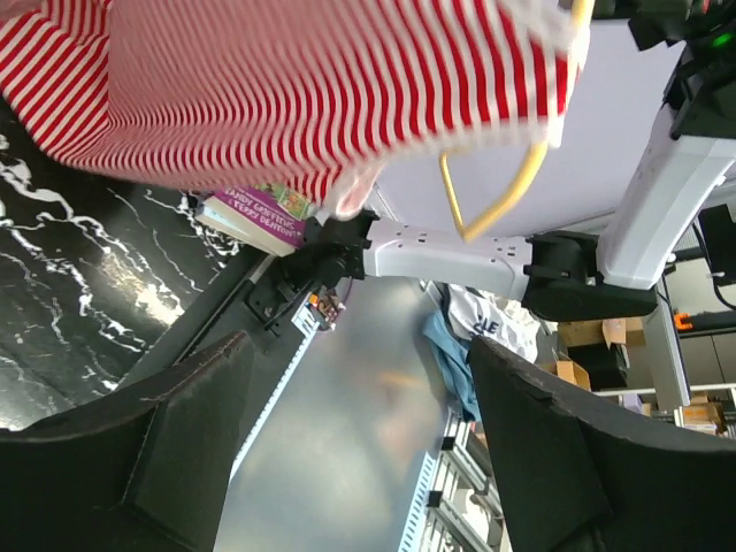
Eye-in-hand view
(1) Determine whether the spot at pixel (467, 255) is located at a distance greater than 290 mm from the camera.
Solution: Yes
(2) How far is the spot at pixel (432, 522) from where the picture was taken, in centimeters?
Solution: 77.8 cm
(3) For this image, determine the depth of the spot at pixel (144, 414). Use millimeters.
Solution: 75 mm
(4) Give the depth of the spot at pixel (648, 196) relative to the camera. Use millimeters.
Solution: 386 mm
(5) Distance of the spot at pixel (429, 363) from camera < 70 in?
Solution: Yes
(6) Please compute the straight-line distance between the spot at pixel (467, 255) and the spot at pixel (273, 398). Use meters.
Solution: 0.301 m
